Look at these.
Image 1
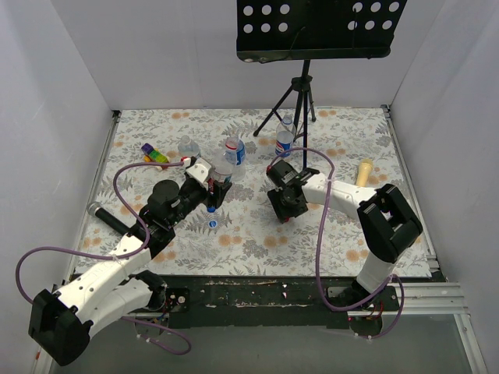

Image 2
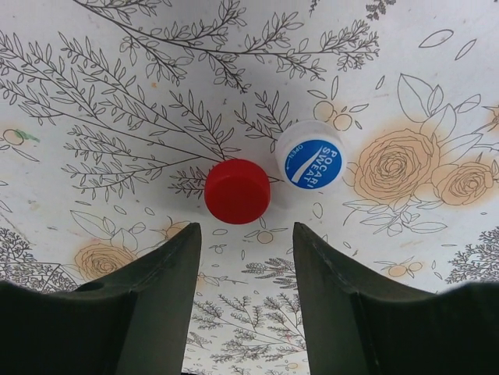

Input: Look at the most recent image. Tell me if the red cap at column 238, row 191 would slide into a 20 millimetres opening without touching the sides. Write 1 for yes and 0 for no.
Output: 0
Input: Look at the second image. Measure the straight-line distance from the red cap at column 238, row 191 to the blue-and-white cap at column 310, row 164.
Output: 35 millimetres.
